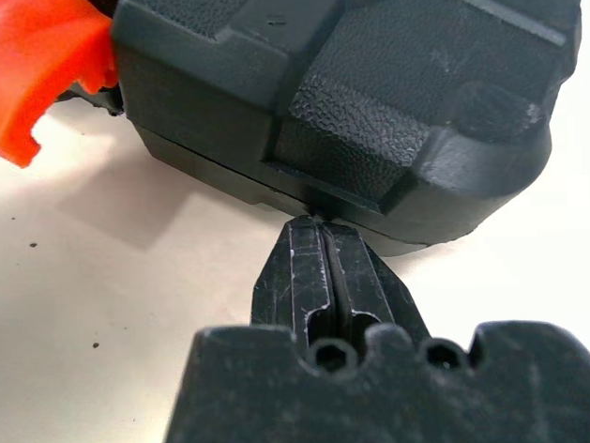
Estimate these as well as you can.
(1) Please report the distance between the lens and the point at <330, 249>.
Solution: 8.0 centimeters
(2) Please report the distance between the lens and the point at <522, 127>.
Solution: 7.5 centimeters
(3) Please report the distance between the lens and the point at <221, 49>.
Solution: 7.0 centimeters
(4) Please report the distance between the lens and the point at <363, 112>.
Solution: 7.2 centimeters
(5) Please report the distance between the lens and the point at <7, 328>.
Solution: 10.1 centimeters
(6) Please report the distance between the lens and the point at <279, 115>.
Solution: 7.2 centimeters
